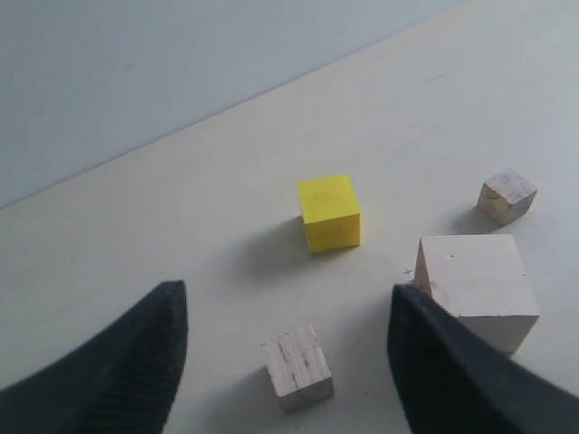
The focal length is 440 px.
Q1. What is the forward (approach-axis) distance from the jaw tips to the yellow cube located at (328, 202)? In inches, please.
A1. 13.6 in.

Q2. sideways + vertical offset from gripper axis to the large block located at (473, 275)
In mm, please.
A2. Right: 156 mm and down: 124 mm.

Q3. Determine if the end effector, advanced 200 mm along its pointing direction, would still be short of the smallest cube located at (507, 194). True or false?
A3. True.

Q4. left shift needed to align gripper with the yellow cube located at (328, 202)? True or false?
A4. False.

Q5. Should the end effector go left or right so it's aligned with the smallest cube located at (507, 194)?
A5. Right.

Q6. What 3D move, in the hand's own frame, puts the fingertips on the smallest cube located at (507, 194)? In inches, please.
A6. Right: 9.2 in, down: 3.7 in and forward: 13.8 in.

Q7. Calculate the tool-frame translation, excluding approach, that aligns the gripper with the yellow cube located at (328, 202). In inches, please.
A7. Right: 1.7 in and down: 4.0 in.

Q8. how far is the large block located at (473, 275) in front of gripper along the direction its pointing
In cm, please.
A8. 23.2 cm.

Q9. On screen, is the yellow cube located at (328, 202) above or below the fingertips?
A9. Above.

